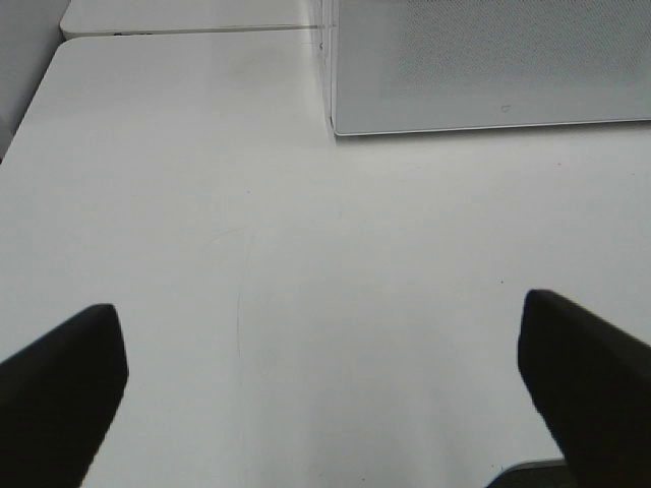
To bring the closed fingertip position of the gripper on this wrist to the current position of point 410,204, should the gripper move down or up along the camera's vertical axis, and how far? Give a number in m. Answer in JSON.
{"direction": "up", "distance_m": 0.048}

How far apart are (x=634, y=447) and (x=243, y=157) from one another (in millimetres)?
471

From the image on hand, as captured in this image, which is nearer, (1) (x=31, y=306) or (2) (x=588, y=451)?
(2) (x=588, y=451)

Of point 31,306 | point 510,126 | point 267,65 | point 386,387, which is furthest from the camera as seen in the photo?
point 267,65

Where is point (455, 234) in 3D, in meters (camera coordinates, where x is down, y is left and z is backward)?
(0.011, -0.119, -0.453)

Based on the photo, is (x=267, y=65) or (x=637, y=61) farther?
(x=267, y=65)

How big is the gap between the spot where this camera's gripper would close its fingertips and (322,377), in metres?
0.258

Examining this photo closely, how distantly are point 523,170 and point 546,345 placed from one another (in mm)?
432

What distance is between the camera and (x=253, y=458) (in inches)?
12.98

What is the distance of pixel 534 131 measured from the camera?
1.788 ft

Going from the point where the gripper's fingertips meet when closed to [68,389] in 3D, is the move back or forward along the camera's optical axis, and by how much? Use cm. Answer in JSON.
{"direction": "back", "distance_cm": 2.4}

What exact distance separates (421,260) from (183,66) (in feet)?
1.302

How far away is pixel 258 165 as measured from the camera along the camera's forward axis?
20.23 inches

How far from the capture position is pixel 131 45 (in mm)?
662

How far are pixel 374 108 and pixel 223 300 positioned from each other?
23.5cm

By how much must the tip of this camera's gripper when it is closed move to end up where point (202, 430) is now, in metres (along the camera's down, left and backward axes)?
(0.109, 0.081, -0.220)

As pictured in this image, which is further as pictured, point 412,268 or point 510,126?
point 510,126

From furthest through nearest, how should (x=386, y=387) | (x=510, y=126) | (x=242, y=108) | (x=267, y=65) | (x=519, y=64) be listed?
(x=267, y=65)
(x=242, y=108)
(x=510, y=126)
(x=519, y=64)
(x=386, y=387)

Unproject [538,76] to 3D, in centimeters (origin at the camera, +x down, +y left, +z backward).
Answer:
(-13.8, -20.4, -48.0)

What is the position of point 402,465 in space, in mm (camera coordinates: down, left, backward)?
(158, -51, -328)

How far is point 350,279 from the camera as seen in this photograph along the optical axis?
422 mm

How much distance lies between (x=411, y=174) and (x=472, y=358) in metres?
0.198

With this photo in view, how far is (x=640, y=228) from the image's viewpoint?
45.8cm

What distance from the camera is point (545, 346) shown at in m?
0.110

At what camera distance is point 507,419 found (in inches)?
13.67

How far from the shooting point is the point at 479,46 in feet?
1.477

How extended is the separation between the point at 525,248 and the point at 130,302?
1.104 feet
